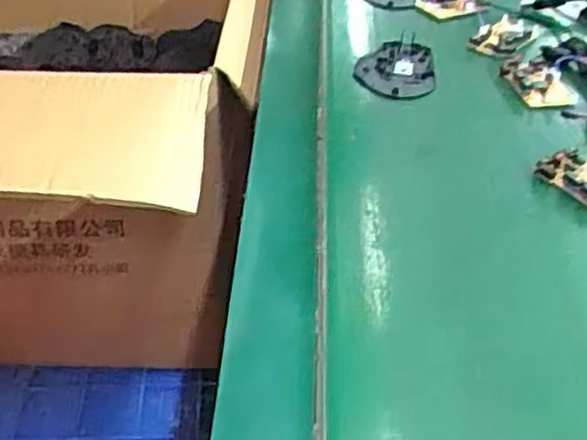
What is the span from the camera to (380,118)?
645 mm

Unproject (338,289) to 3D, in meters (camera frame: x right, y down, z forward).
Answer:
(0.028, 0.044, 0.474)

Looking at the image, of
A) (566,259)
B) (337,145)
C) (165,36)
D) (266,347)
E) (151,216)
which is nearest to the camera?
(266,347)

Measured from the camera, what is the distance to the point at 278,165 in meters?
0.579

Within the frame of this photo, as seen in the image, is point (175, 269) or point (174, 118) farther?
point (175, 269)

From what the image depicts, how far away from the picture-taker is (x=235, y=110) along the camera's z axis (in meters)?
0.698

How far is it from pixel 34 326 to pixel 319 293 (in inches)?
20.43

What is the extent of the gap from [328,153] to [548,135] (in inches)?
7.80

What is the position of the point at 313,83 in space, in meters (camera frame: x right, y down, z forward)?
(0.018, -0.125, 0.687)

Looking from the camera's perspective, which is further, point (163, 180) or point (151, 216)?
point (151, 216)

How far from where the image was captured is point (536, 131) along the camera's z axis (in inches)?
25.78

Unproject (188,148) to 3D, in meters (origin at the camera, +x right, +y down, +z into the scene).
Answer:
(-0.095, -0.064, 0.676)

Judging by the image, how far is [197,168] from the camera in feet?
2.247

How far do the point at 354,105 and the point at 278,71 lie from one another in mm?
88

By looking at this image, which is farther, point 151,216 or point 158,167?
point 151,216

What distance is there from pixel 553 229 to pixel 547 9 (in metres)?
0.417

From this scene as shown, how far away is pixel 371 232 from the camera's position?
0.519m

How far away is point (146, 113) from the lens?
0.674m

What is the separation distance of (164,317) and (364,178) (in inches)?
14.92

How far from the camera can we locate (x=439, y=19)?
828 mm

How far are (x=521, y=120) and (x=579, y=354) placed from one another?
11.45 inches

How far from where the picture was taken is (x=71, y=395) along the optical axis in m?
0.912

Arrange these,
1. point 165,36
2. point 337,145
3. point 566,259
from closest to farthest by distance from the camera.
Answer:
point 566,259 < point 337,145 < point 165,36
